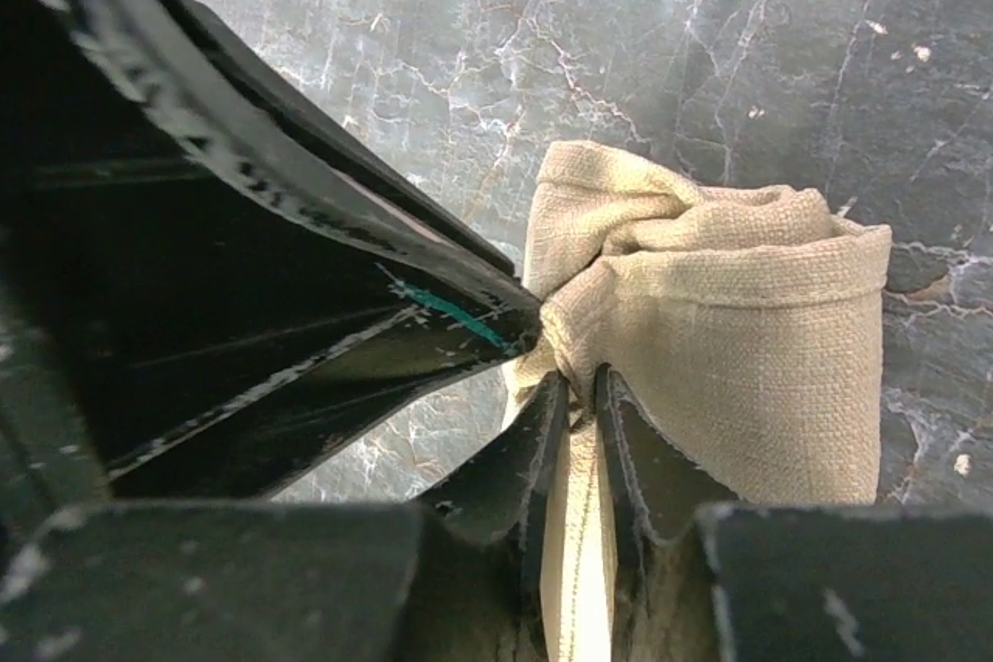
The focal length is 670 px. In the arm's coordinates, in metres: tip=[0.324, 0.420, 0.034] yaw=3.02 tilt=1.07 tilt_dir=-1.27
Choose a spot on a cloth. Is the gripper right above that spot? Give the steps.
Cloth: pixel (706, 286)
Where the gripper would land: (583, 384)
Gap right in the picture ≈ 0.033 m
Gap up in the picture ≈ 0.019 m
Picture right, in the arm's axes = (cos(yaw), sin(yaw)) = (cos(3.02), sin(3.02)) = (-0.993, 0.121)
Picture up, in the arm's axes = (-sin(yaw), cos(yaw)) = (-0.121, -0.993)
Move = gap right × picture right + gap up × picture up = 0.033 × (-0.993, 0.121) + 0.019 × (-0.121, -0.993) = (-0.035, -0.015) m
Target = tip + move = (0.324, 0.420) + (-0.035, -0.015) = (0.289, 0.405) m
Length of the move = √((-0.035)² + (-0.015)²) = 0.038 m
Lined up (within 0.02 m)? 0.038 ≥ 0.02, so no
